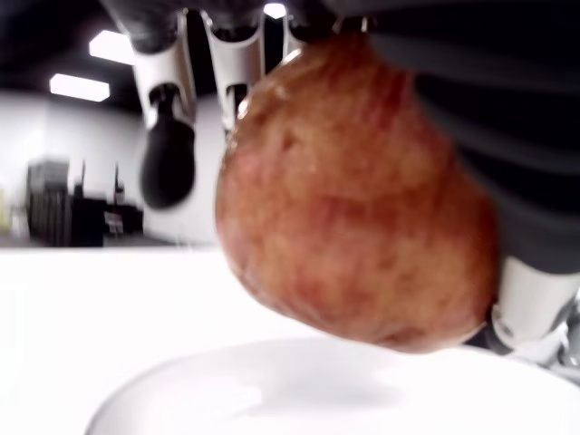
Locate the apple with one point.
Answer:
[353, 199]

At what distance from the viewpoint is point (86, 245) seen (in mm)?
4259

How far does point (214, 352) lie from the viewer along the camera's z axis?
15.6 centimetres
